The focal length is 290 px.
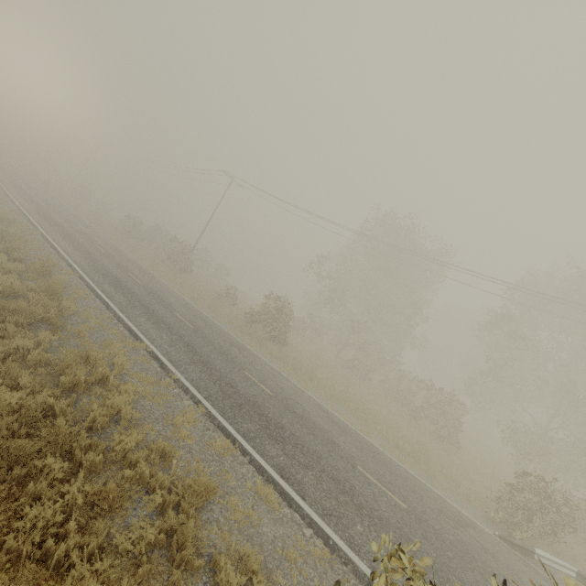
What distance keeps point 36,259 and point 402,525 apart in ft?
59.0

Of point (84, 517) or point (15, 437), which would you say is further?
point (15, 437)

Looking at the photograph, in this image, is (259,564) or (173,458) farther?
(173,458)

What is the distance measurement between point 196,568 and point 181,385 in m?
5.56

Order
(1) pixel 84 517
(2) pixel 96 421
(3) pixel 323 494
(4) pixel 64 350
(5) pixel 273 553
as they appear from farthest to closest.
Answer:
(4) pixel 64 350
(3) pixel 323 494
(2) pixel 96 421
(5) pixel 273 553
(1) pixel 84 517

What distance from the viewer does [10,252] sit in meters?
12.5

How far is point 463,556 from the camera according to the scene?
8.13 meters

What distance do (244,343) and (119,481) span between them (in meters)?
12.9

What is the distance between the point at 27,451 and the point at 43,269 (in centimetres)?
964

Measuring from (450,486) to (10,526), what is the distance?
15265 millimetres

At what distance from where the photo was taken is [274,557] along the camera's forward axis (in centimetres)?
548

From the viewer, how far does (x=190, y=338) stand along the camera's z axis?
1359 centimetres

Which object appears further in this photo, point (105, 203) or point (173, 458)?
point (105, 203)

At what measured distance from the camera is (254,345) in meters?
19.3

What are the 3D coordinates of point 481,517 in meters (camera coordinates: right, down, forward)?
(7.67, 9.16, 11.95)

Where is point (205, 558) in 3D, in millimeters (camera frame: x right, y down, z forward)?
(-1436, 4369, 4812)

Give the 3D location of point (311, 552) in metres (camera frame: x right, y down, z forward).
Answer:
(0.39, 5.33, 6.01)

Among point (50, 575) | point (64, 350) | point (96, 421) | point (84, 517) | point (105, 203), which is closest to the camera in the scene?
point (50, 575)

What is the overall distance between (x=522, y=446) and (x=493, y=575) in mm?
22899

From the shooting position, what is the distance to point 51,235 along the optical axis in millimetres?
18719
